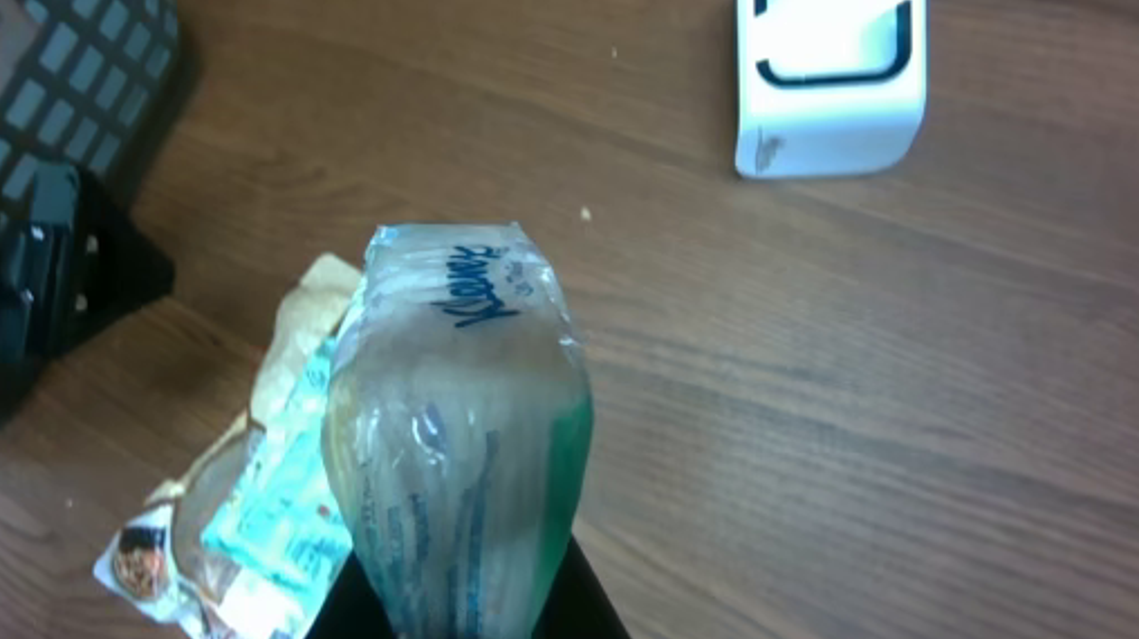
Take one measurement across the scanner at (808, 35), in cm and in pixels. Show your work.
Physical size ≈ 8.9 cm
Opposite edges: (736, 35), (927, 35)
Size in pixels = 927 − 736 = 191 px
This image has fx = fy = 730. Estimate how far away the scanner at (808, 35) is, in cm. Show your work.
Distance = focal length × physical size / size in pixels = 730 × 8.9 / 191 = 34.0 cm
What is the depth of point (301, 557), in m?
0.36
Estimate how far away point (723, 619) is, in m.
0.36
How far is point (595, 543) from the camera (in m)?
0.39
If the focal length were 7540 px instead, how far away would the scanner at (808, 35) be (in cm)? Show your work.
Distance = focal length × physical size / size in pixels = 7540 × 8.9 / 191 = 351.3 cm
